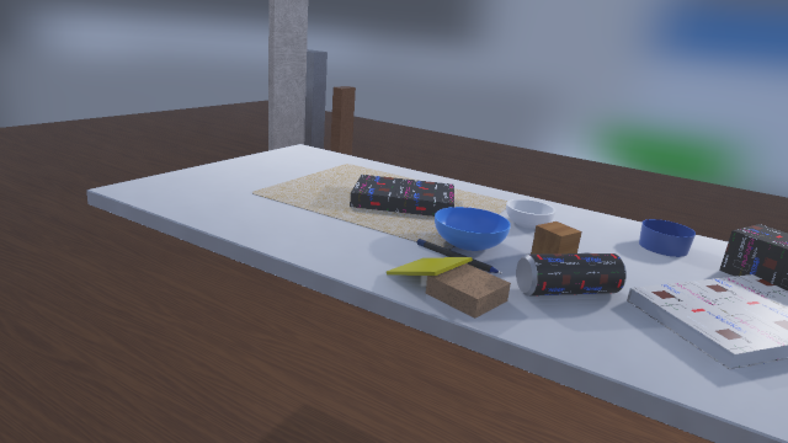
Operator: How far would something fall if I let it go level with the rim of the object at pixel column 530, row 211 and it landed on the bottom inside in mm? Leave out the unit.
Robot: 25
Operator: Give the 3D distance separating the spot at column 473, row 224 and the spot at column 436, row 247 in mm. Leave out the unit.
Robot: 113
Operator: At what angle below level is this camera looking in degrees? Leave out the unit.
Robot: 20
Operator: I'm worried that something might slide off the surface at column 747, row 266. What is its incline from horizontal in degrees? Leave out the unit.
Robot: 90
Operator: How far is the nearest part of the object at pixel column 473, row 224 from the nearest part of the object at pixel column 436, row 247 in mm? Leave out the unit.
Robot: 14
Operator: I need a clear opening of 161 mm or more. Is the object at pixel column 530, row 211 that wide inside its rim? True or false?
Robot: False.
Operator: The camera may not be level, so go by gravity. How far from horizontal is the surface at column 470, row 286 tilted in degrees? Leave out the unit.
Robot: 0
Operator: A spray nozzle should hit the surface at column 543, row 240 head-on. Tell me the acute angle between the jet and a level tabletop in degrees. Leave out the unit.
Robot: 0
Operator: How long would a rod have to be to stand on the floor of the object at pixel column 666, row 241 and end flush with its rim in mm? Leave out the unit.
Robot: 32
